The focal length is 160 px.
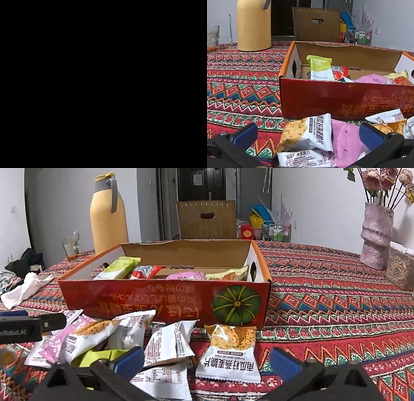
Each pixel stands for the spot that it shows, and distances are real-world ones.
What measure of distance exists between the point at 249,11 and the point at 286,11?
4.405 metres

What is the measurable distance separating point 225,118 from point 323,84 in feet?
0.533

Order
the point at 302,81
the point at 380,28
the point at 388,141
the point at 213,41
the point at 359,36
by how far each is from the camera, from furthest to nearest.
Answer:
the point at 359,36 → the point at 380,28 → the point at 213,41 → the point at 302,81 → the point at 388,141

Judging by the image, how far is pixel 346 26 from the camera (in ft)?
8.401

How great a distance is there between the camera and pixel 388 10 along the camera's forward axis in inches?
60.06

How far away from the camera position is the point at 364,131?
125mm

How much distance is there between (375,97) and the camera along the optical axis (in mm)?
219

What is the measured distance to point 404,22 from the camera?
124.5cm

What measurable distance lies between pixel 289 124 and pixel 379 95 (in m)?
0.134

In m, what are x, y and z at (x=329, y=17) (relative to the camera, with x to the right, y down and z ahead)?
(0.152, -0.535, 1.202)

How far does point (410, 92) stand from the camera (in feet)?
0.710

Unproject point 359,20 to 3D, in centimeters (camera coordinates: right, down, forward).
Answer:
(83.5, -107.7, 245.7)

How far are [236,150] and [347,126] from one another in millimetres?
143

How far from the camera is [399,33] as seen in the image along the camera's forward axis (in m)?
1.349

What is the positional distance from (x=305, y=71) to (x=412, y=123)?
11.08 inches

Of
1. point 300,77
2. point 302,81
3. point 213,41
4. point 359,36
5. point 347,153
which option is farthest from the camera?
point 359,36

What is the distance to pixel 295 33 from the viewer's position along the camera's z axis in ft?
3.745

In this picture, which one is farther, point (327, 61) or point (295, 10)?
point (295, 10)

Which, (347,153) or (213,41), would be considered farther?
(213,41)

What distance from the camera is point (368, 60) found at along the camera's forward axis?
0.430 meters

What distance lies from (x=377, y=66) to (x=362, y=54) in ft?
0.206

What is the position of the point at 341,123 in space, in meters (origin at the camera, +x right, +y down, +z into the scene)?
(0.039, 0.049, 0.194)

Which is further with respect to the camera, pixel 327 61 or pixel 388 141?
pixel 327 61
